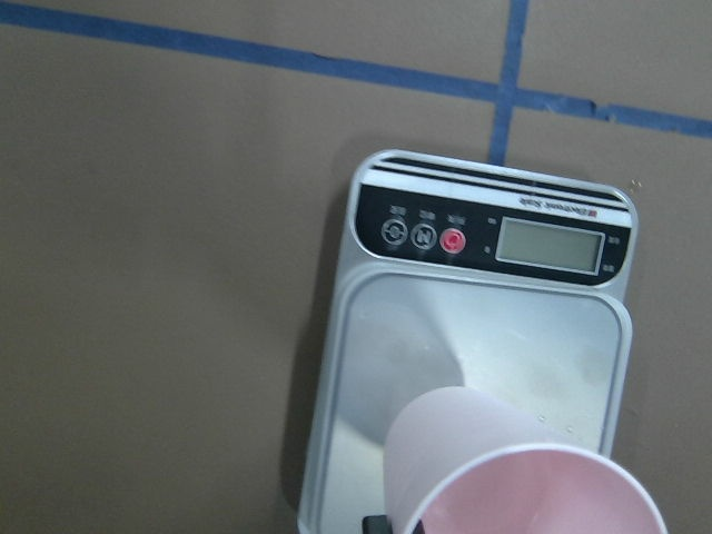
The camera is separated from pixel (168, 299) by 26 cm.
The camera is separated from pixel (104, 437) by 26 cm.
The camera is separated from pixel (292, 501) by 28 cm.
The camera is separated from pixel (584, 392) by 26 cm.
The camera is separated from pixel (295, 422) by 27 cm.
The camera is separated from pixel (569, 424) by 26 cm.
